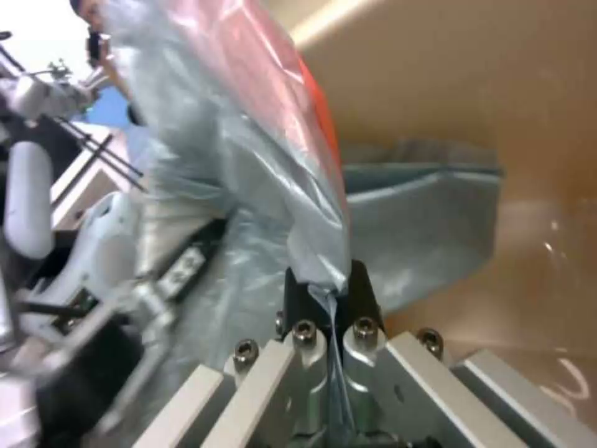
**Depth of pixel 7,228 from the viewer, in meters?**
0.959m.

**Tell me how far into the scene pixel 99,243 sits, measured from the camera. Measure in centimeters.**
115.5cm.

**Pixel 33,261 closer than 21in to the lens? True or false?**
False.

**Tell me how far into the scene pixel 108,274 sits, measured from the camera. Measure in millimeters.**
1157mm.

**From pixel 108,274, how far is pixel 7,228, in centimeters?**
31.2cm.

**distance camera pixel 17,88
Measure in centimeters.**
103.0cm.

